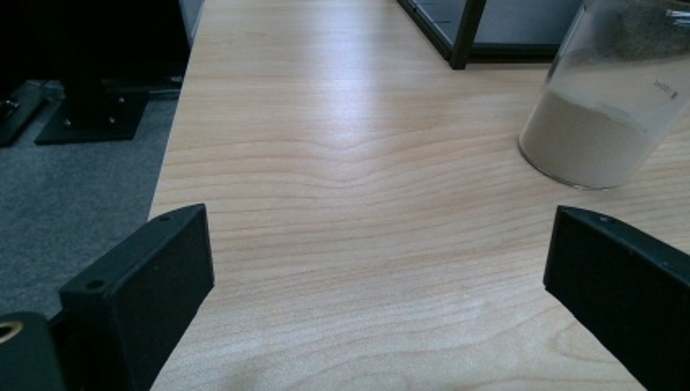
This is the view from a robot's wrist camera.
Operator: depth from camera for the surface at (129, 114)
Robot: 118.5 cm
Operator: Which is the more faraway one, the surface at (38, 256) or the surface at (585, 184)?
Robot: The surface at (38, 256)
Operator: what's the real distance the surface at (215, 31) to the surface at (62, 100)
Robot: 129.5 cm
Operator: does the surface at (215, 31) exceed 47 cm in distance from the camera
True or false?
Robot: False
